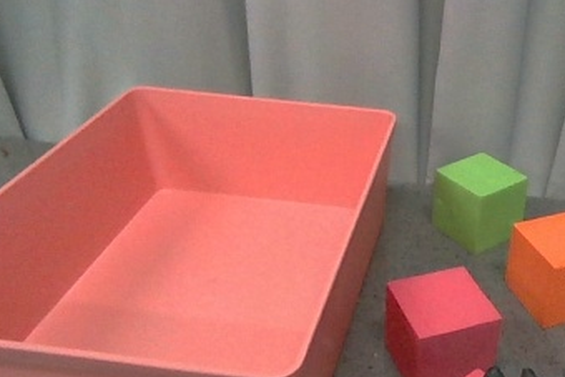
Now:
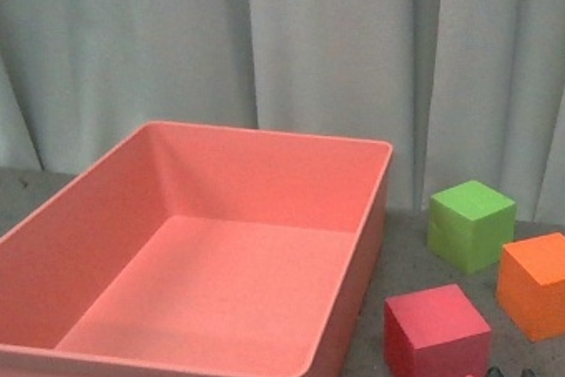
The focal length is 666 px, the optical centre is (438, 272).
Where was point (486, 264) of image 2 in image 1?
[495, 243]
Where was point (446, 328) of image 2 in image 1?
[452, 315]
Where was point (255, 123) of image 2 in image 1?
[248, 88]
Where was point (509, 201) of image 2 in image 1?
[520, 176]
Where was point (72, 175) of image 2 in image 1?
[53, 144]
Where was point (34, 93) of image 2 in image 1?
[14, 56]
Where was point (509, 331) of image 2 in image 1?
[519, 316]
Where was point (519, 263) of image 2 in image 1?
[531, 244]
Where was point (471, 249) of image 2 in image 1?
[479, 227]
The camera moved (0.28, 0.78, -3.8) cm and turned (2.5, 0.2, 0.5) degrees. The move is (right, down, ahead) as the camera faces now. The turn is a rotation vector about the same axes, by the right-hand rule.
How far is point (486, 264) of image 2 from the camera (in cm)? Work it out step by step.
Match in image 1: (495, 243)
Lens distortion: small
Corrected for the turn = (495, 243) rotated by (-2.5, -0.2, -0.5) degrees = (492, 272)
Parallax in y = 272 - 264 = 8 px, too small to triangulate
Depth by eye ≈ 64.0 cm
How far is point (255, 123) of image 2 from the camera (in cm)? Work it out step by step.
Match in image 1: (248, 88)
Lens distortion: small
Corrected for the turn = (248, 88) rotated by (-2.5, -0.2, -0.5) degrees = (246, 120)
Parallax in x = 246 - 255 = -9 px, too small to triangulate
Depth by eye ≈ 72.6 cm
